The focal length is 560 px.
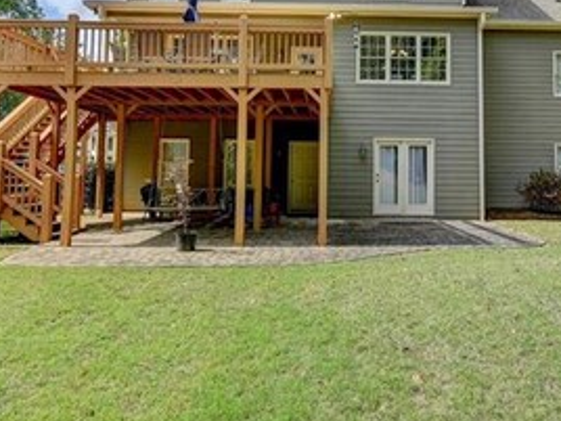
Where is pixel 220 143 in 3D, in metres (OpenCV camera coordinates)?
(-1.52, -1.85, 14.79)

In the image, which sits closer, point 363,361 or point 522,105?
point 363,361

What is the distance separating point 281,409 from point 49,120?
1003 centimetres

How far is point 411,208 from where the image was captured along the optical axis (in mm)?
13753

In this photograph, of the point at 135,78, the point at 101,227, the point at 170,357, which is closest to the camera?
the point at 170,357

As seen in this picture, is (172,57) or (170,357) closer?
(170,357)

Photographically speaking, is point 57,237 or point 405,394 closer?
point 405,394

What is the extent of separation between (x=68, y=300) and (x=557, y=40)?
45.6 ft

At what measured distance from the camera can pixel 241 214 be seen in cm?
942

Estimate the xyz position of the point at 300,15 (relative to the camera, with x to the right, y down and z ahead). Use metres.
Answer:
(0.53, -5.00, 13.67)

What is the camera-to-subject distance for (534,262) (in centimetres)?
763

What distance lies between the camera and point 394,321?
5.40 metres

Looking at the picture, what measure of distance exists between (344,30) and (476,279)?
8719mm

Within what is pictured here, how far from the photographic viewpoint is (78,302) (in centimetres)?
623

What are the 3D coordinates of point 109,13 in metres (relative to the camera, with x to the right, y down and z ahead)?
(-4.19, -4.93, 13.65)

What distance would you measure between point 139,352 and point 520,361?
3.08 m

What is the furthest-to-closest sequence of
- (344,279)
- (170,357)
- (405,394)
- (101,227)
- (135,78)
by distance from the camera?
(101,227) → (135,78) → (344,279) → (170,357) → (405,394)

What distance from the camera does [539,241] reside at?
9613 mm

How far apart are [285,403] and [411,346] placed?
4.44 feet

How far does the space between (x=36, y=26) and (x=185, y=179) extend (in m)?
5.96

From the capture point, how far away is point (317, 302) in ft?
19.9

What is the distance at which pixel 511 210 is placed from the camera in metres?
14.6

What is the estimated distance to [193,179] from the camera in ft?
50.1
